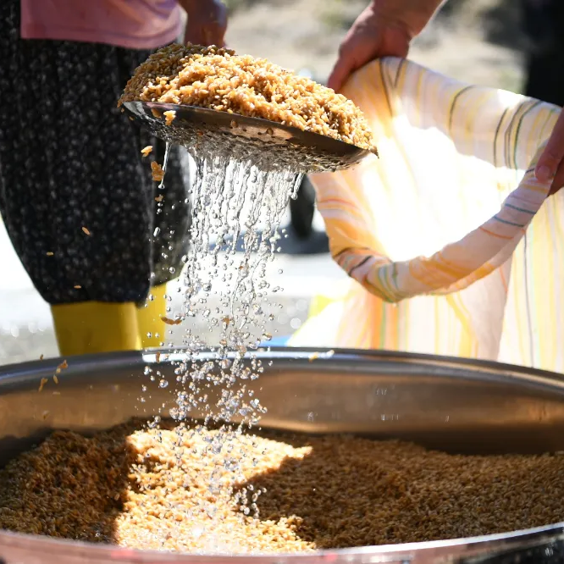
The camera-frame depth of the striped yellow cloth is 2.4 m.
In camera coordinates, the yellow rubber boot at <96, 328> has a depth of 2.4 m.
